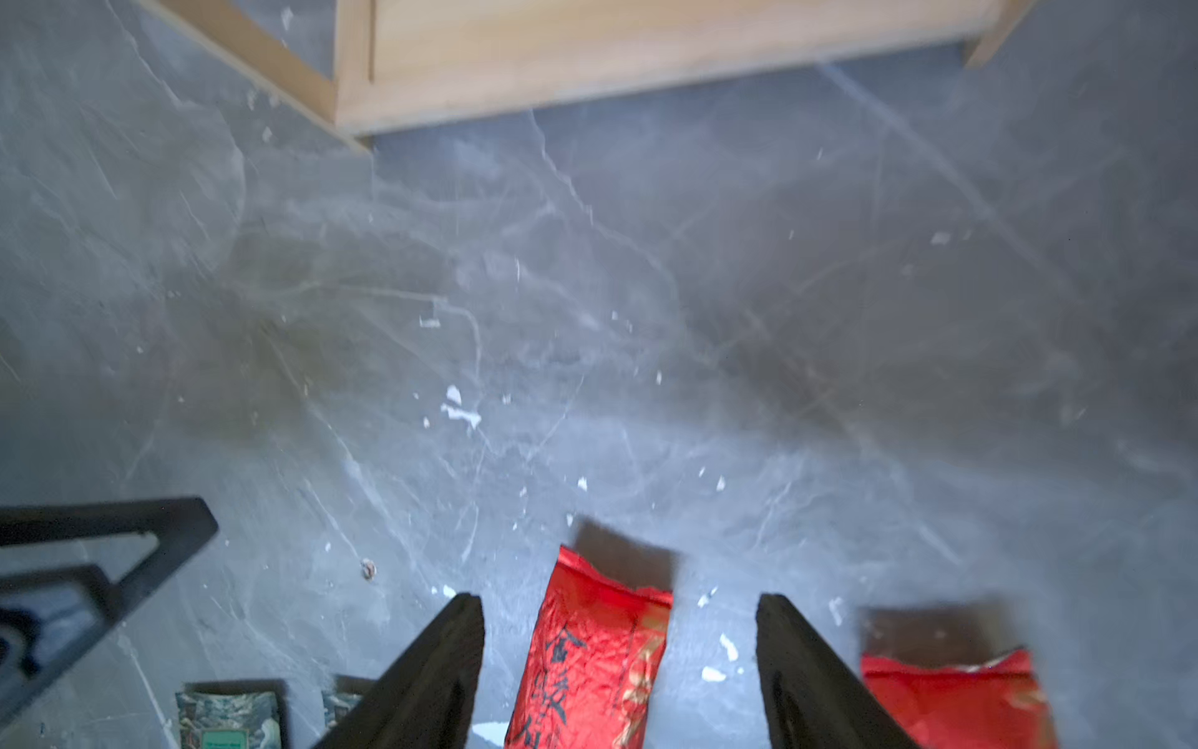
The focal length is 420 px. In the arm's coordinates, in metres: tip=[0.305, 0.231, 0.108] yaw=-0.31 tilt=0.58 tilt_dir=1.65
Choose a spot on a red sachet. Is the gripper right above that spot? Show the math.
Red sachet: pixel (596, 648)
Where the gripper would land: (668, 510)
Offset right in the image ≈ -0.027 m
Offset up in the image ≈ -0.048 m
Image right, in the arm's axes = (cos(yaw), sin(yaw)) = (cos(-0.31), sin(-0.31)) = (0.952, -0.305)
Image up, in the arm's axes = (-sin(yaw), cos(yaw)) = (0.305, 0.952)
Move = offset right · image right + offset up · image up = -0.027 · (0.952, -0.305) + (-0.048) · (0.305, 0.952) = (-0.040, -0.037) m
Goal = tip + move = (0.305, 0.231) + (-0.040, -0.037) = (0.265, 0.194) m
Length of the move = √((-0.040)² + (-0.037)²) = 0.054 m
Lined up (within 0.02 m)? 0.054 ≥ 0.02, so no
